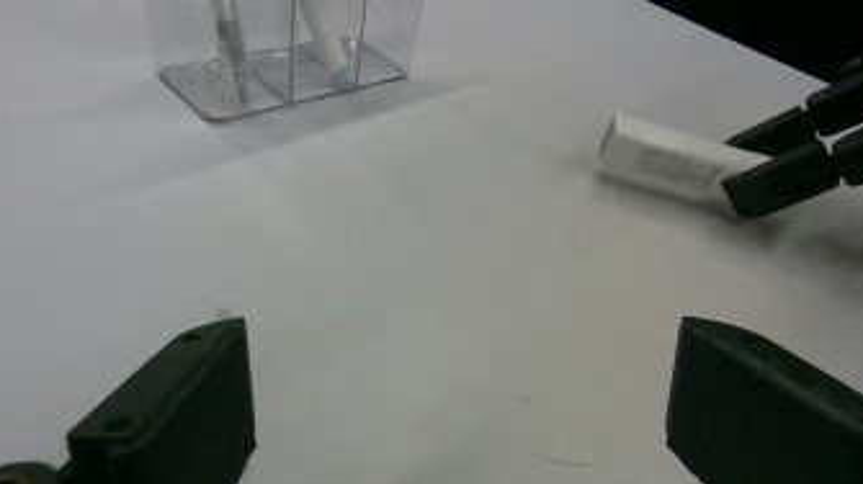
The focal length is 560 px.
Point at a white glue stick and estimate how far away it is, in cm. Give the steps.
Position in the image: (660, 160)
Edges: (672, 195), (689, 135)
Apparent span = √((689 - 672)² + (195 - 135)²) = 62 px
Actual span ≈ 2.9 cm
Distance = focal length × actual span / apparent span = 560 × 2.9 / 62 = 26.2 cm
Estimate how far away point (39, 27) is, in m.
0.294
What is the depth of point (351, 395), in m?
0.170
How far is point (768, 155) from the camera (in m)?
0.271
